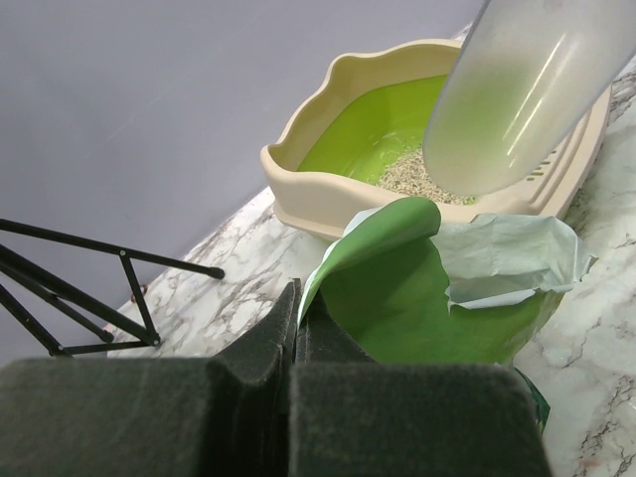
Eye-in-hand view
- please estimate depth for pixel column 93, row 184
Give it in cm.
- About 63.9 cm
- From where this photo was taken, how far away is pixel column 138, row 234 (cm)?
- About 71.2 cm
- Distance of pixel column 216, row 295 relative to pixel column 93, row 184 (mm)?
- About 277 mm
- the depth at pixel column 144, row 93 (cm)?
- About 59.9 cm
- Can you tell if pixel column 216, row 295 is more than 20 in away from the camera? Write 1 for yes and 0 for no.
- 1
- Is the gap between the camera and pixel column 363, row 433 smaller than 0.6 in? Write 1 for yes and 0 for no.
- 0
